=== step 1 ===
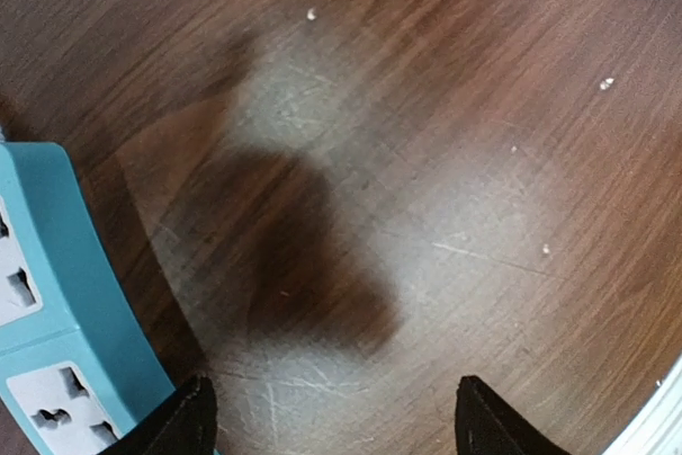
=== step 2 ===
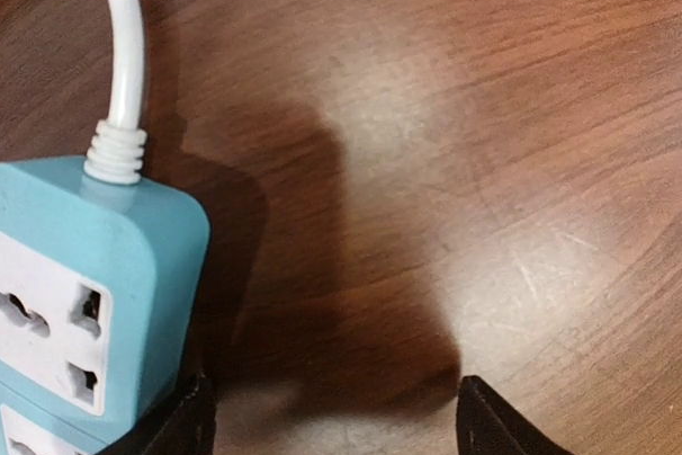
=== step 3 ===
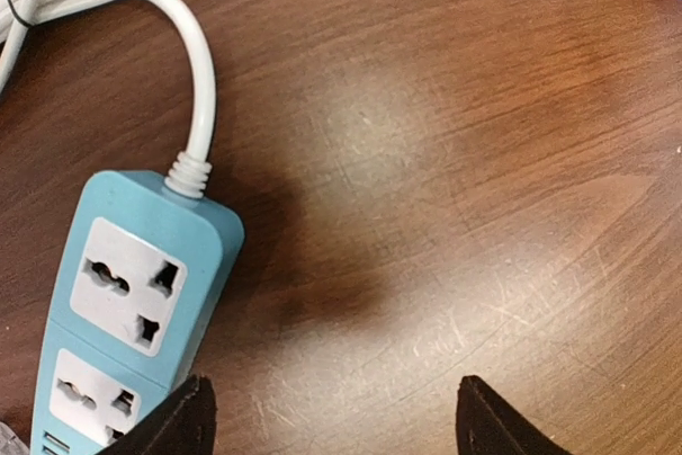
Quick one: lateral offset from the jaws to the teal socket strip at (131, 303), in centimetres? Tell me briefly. Estimate: 6.1 centimeters to the left.
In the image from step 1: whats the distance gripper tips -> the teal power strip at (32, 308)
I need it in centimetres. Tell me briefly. It measures 8.7 centimeters.
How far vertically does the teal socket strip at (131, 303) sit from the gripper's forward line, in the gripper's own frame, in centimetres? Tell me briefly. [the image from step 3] Jog 1.8 centimeters up.
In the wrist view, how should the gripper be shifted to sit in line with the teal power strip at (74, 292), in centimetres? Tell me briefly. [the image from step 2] Shift it 4.6 centimeters to the left and 4.9 centimeters up.
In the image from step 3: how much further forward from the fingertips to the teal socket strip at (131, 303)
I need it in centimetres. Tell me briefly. Roughly 1.5 centimeters.
